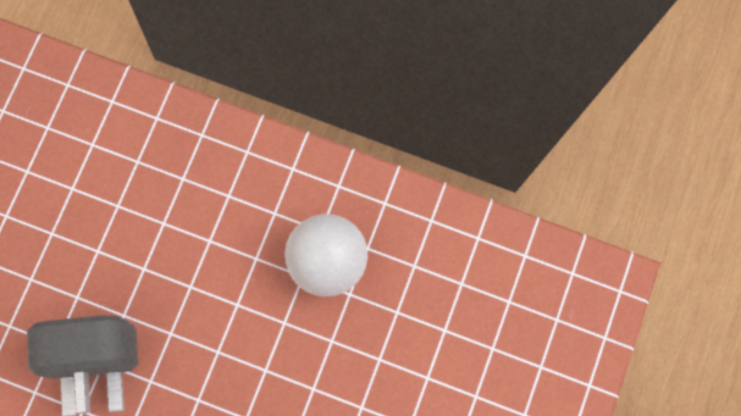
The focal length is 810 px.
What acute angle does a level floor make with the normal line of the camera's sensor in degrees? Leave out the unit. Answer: 74
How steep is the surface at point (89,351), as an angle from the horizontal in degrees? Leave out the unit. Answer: 0
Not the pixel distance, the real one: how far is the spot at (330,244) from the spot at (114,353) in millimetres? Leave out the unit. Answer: 109
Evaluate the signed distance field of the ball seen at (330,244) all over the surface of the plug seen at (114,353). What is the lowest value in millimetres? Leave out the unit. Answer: 79
